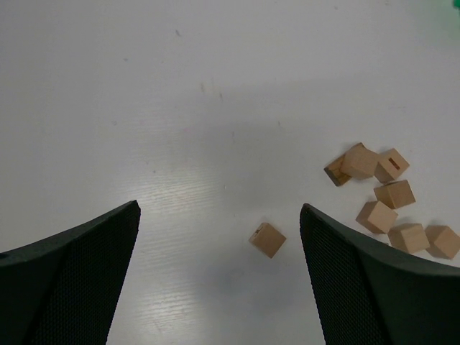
With y pointing up, when moving the mouse from the slotted block located at (392,164) to the cube located at (444,241), is the vertical offset negative or positive?
Negative
To approach the slotted block located at (392,164) from its side facing toward the gripper, should you come in from the right or left, in the camera's view?
Left
Should a person facing the camera turn left to look at the slotted block located at (392,164)?
Yes
